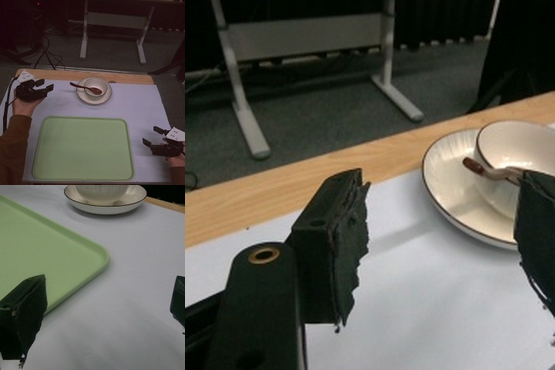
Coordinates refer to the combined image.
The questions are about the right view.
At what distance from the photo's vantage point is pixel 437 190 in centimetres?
33.2

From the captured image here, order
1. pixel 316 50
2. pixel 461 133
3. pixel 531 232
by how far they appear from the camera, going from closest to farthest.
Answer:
pixel 531 232 → pixel 461 133 → pixel 316 50

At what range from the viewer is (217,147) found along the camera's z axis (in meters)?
1.479

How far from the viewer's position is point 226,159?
1422 millimetres

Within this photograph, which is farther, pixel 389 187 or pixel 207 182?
pixel 207 182

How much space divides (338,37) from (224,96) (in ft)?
2.157

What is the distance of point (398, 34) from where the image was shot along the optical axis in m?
2.242

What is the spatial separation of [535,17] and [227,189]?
1.334 m

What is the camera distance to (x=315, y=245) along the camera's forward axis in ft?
0.247

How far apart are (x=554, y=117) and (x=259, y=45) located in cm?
138.3

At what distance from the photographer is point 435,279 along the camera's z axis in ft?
0.907

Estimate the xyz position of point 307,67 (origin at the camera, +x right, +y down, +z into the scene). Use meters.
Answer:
(-0.373, -0.719, 2.096)

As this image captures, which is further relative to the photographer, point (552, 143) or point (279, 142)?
point (279, 142)

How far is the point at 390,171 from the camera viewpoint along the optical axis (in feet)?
1.352

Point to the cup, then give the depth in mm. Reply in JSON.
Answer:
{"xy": [538, 152], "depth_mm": 328}

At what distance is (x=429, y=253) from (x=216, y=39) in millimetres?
1949

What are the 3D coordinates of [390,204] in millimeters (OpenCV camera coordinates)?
(22, 20, 342)

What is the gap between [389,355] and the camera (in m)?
0.232
